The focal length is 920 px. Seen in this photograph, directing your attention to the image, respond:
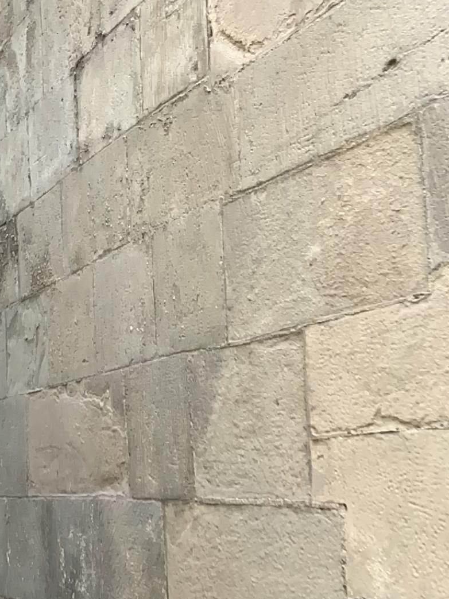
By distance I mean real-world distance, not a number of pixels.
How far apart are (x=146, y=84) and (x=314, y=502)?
1202mm

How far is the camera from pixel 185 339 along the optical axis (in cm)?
219

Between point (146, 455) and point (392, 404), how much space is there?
33.5 inches

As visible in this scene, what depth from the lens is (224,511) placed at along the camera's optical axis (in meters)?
2.02

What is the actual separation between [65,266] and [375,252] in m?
1.35

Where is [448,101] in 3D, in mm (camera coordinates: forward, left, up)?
(1581, -364, 320)

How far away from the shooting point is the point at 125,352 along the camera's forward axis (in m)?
2.45

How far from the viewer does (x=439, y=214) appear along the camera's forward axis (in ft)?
5.18

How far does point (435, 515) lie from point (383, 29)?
858 millimetres

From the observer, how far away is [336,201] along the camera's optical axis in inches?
70.7

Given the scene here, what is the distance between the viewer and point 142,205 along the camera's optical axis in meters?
2.41

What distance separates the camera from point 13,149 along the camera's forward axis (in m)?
3.19

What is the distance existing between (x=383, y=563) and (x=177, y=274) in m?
0.91

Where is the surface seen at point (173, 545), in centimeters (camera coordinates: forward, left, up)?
(218, 12, -59)

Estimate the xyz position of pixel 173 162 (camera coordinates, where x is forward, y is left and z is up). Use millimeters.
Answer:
(2288, 127, 332)

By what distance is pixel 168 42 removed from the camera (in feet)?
7.68

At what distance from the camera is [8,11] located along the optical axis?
331 cm
